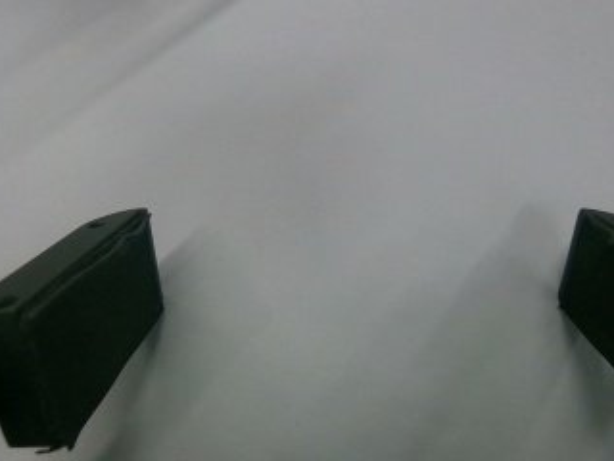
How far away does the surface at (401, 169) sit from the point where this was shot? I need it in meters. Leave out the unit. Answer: 0.109
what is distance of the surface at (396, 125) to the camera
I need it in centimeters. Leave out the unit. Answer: 11.5
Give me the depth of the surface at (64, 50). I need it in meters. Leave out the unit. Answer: 0.131
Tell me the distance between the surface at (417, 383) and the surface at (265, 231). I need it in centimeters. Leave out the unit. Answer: 5.0
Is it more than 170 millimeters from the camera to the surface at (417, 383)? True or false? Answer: False
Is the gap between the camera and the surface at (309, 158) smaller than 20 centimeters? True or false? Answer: True
